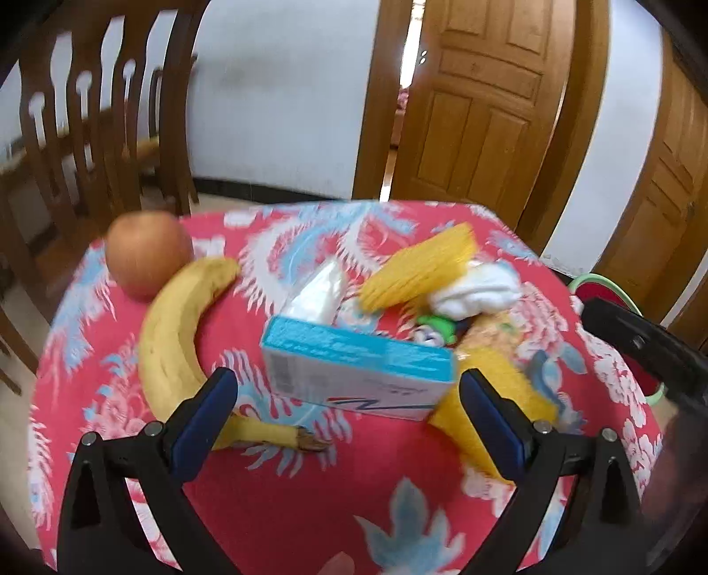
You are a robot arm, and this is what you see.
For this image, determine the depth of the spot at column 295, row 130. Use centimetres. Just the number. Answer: 110.1
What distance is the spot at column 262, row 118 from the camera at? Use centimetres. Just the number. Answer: 108.5
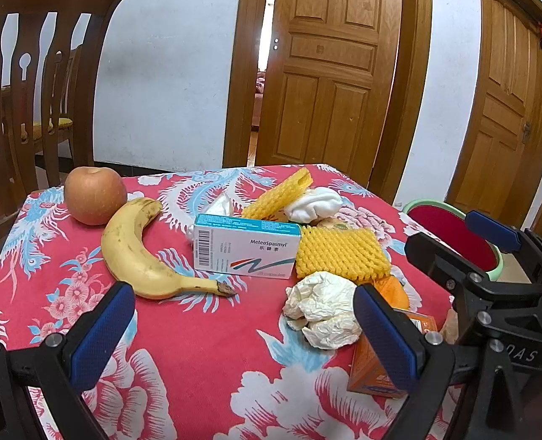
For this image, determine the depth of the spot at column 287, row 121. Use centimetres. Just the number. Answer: 158.1
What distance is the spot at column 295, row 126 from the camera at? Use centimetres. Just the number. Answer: 157.7
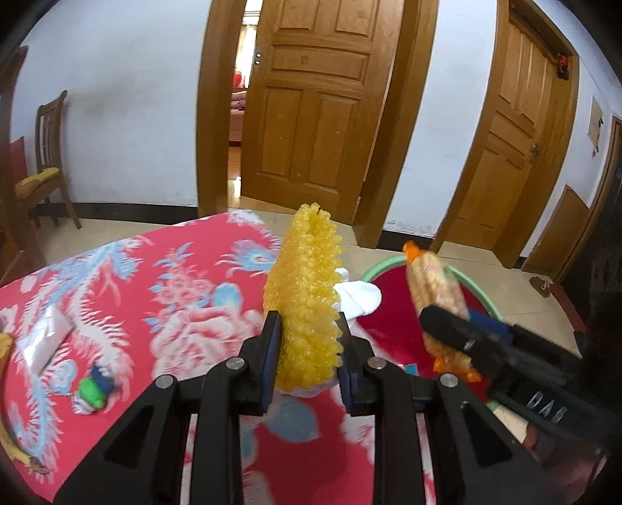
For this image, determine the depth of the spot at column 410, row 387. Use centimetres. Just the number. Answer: 6.4
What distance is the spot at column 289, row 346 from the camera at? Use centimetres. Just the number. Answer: 9.3
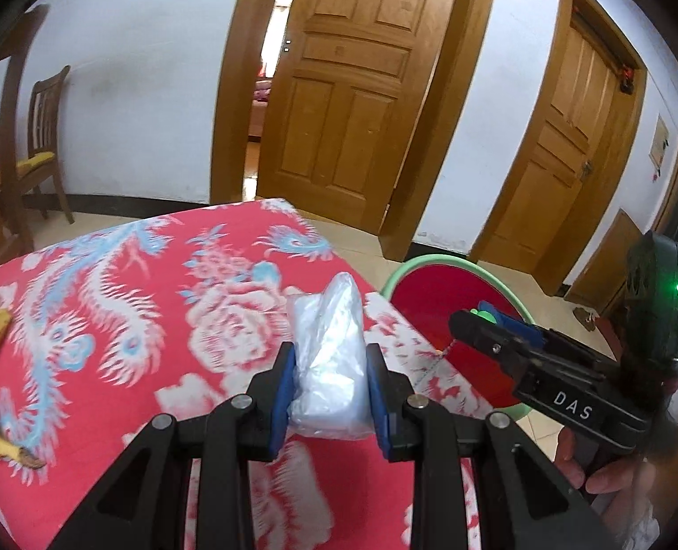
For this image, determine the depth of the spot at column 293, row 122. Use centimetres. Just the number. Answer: 127.9
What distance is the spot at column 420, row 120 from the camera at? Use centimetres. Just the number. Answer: 108.5
